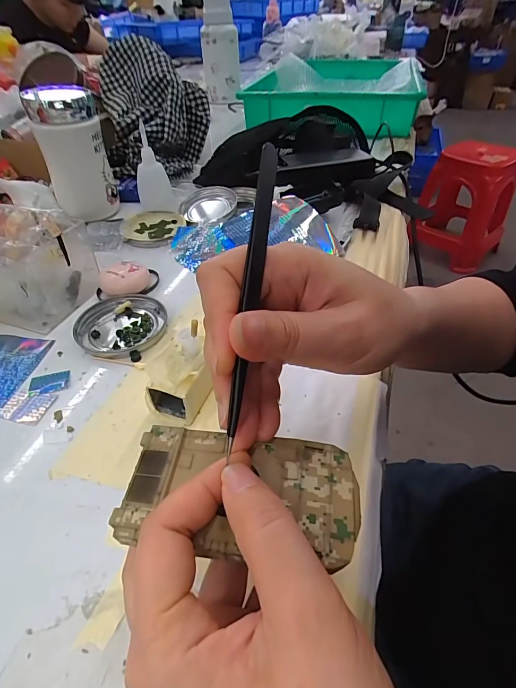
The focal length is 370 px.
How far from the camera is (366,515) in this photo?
0.223 m

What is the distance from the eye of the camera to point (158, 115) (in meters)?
0.550

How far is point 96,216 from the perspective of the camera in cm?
50.2

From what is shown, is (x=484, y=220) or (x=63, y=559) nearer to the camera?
(x=63, y=559)

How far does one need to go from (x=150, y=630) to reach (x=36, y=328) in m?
0.298

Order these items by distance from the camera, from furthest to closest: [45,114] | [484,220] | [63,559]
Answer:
[484,220] > [45,114] > [63,559]

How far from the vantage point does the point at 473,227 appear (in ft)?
5.461

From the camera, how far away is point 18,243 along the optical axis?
33.7 cm

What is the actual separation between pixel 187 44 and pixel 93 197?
182.2 cm

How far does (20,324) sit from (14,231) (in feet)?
0.301

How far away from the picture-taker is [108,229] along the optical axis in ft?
1.483

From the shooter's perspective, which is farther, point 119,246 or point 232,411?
point 119,246

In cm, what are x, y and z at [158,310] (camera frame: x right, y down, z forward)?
(-9.5, -3.2, 35.1)

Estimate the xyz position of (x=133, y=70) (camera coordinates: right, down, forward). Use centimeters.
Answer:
(-19.9, -43.6, 58.7)

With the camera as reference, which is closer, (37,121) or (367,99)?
(37,121)

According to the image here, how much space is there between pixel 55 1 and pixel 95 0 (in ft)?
0.431

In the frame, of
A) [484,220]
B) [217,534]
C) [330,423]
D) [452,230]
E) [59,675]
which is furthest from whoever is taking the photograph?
[452,230]

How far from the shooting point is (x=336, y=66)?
3.500ft

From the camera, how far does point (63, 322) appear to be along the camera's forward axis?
34.2 cm

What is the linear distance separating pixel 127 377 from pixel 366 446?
0.187 m

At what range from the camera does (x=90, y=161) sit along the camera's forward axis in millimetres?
449

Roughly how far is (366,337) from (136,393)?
0.189 metres

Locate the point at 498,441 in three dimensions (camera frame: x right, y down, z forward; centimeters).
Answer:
(32.7, 13.2, 50.0)
